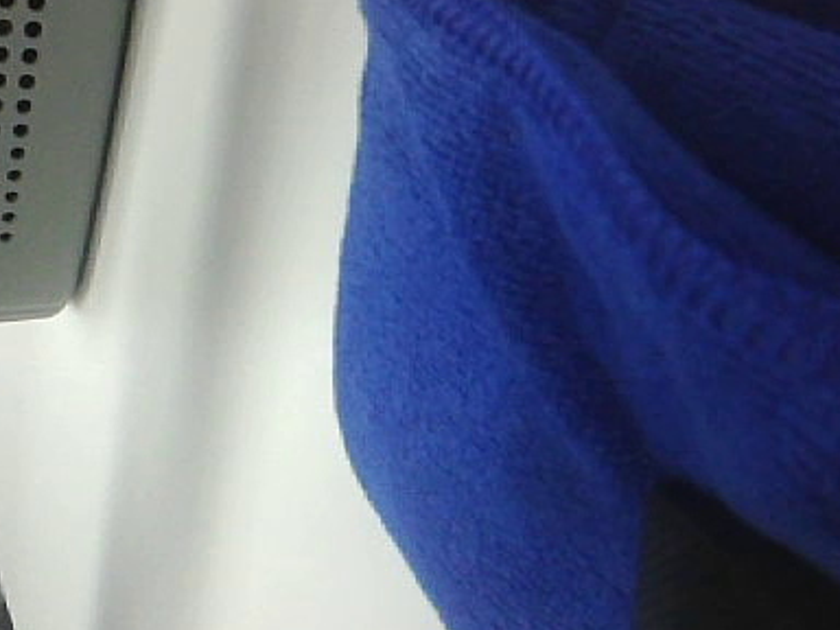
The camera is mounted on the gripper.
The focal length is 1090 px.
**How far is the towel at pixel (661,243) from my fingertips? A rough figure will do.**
The Euclidean distance from the gripper fingertips to the towel at pixel (661,243) is 2 in.

